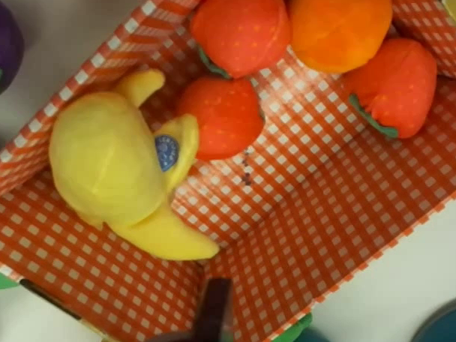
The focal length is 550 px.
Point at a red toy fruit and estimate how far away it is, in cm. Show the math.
Position in the image: (391, 87)
Endpoints: (366, 118), (431, 55)
Size in pixels = √((431 − 366)² + (118 − 55)²) = 91 px
Actual size ≈ 5.1 cm
Depth = focal length × actual size ÷ size in pixels = 550 × 5.1 ÷ 91 = 30.8 cm
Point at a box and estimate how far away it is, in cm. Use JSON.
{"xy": [304, 205], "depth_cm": 37.3}
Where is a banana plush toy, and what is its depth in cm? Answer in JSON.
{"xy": [121, 163], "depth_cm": 25.1}
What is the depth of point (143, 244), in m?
0.309
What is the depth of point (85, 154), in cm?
24.6
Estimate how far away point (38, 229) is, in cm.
31.3
